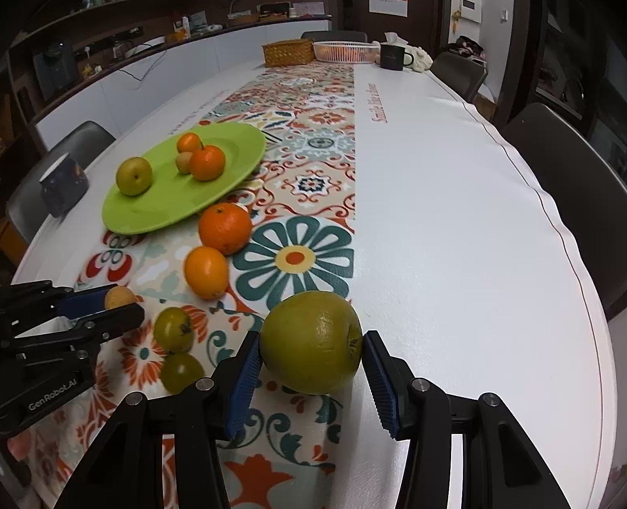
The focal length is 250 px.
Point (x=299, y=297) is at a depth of 4in.
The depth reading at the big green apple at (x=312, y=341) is 4in.
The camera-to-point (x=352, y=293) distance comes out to 7in.
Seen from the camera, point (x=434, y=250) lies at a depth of 7in.
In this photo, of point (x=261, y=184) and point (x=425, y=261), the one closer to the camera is point (x=425, y=261).
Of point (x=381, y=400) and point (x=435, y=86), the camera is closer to point (x=381, y=400).
